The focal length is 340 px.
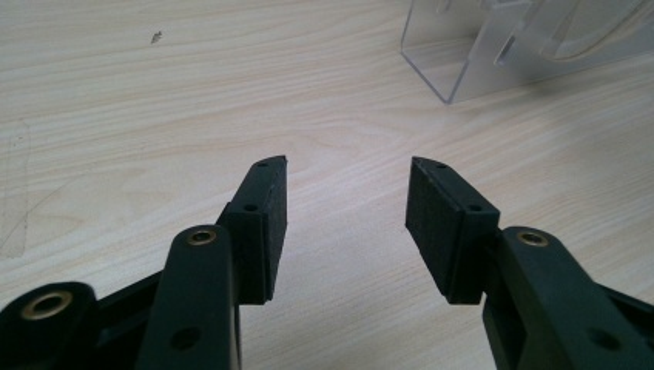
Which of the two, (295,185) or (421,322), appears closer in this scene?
(421,322)

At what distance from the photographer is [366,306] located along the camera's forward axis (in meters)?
0.147

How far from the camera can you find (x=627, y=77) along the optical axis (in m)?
0.265

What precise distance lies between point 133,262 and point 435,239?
132mm

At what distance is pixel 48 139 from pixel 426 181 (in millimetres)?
206

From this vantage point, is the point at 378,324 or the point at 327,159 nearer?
the point at 378,324

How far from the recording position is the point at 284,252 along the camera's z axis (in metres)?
0.159

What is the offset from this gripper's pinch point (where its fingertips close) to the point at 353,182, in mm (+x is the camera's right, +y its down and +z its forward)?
(10, 3, 77)

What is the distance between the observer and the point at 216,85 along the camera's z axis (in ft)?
0.726

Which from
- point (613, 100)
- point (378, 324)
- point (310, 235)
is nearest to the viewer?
point (378, 324)

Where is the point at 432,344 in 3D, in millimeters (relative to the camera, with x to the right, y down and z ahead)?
(44, 67, 141)

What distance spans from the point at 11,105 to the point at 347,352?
235 mm

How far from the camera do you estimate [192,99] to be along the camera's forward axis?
0.695ft

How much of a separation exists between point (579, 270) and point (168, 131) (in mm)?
198

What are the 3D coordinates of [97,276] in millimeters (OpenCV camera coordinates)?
(-100, 40, 145)

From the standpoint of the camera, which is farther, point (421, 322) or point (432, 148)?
point (432, 148)

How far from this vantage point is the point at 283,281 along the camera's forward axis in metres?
0.151

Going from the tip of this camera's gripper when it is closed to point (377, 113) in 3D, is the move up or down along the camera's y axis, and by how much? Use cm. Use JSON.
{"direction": "up", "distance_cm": 4.2}

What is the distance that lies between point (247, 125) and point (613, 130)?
0.246 meters

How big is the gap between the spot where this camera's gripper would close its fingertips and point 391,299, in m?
0.074

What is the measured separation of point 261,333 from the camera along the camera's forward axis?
5.42 inches

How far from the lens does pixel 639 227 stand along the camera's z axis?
18.3 centimetres

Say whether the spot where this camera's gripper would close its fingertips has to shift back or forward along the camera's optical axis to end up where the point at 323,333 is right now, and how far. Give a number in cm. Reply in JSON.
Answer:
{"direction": "forward", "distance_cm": 3.2}

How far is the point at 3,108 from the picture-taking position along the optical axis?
195 millimetres

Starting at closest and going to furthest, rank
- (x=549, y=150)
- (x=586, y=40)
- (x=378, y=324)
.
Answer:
(x=378, y=324) < (x=586, y=40) < (x=549, y=150)

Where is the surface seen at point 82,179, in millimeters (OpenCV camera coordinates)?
(-127, -3, 172)

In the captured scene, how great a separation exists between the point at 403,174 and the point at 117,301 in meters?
0.154
